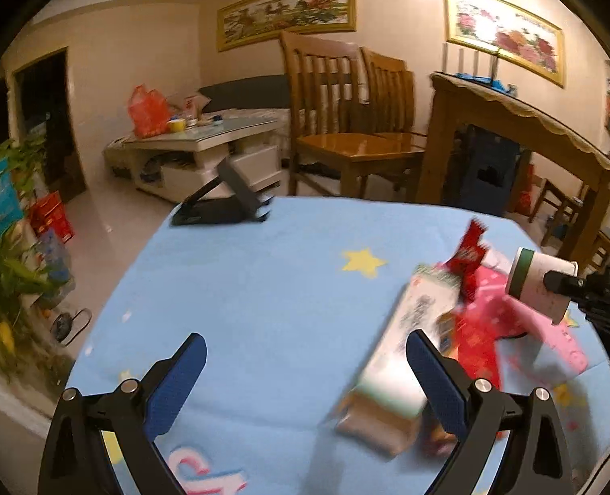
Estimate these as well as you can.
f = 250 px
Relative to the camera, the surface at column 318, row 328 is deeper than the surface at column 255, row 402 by 0.054 m.
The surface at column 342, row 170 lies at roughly 0.779 m from the camera.
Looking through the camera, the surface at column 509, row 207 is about 1.580 m away.
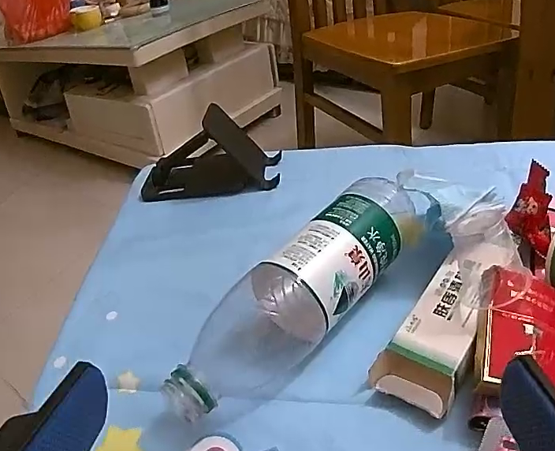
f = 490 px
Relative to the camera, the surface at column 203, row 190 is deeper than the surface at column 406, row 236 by 0.153 m.
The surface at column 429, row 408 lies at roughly 0.260 m from the camera.
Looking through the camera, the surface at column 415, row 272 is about 0.374 m away.
